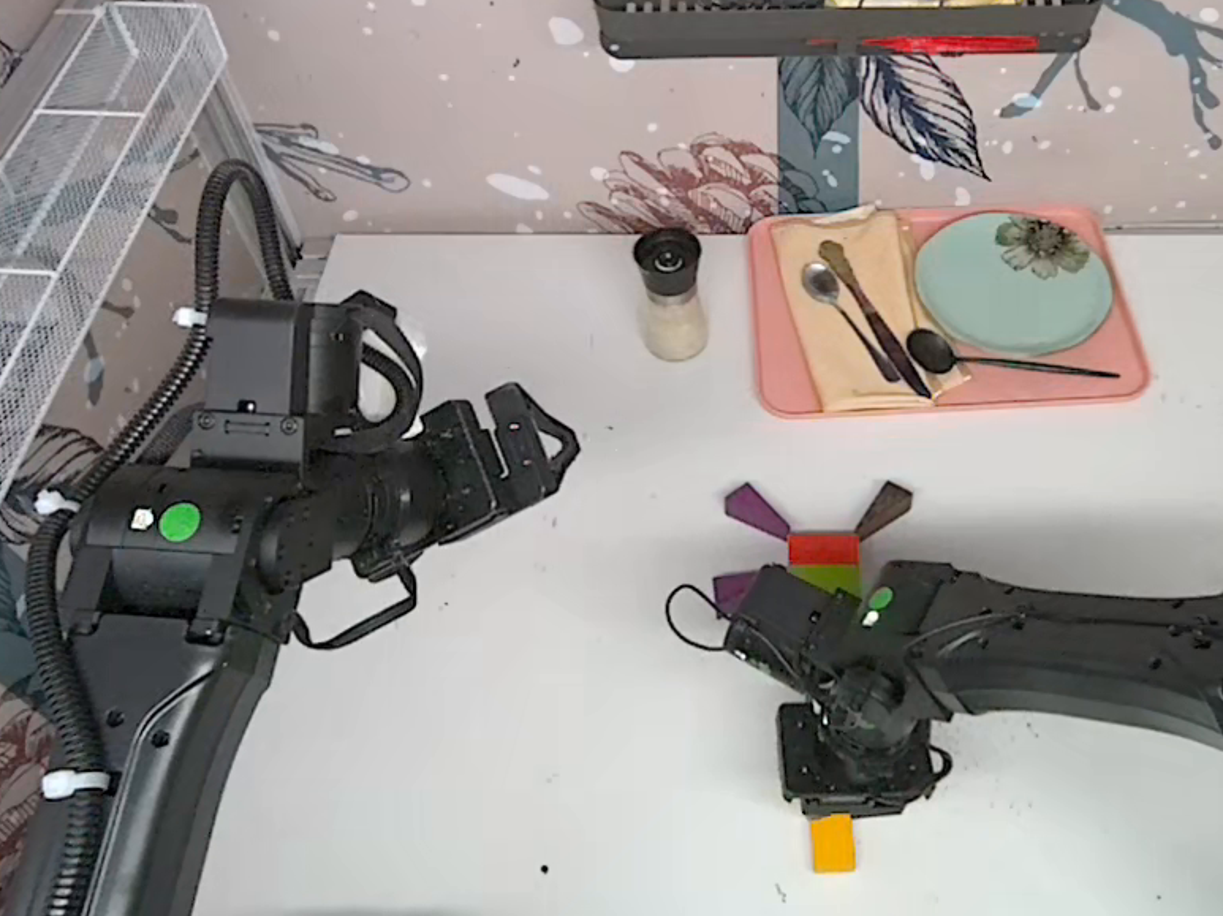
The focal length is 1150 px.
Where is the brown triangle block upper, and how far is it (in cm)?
(893, 500), 99.3 cm
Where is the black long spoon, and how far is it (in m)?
(929, 348), 1.108 m
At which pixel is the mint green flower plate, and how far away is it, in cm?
(980, 282), 116.6 cm
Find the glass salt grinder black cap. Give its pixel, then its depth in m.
(676, 329), 1.091 m
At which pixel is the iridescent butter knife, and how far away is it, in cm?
(912, 375), 110.3 cm
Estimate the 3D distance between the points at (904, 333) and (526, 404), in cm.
56.5
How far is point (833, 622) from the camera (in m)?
0.696
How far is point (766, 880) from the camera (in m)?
0.818
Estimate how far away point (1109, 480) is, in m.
1.017
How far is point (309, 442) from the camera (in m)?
0.504
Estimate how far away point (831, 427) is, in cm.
107.9
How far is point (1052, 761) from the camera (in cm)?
87.8
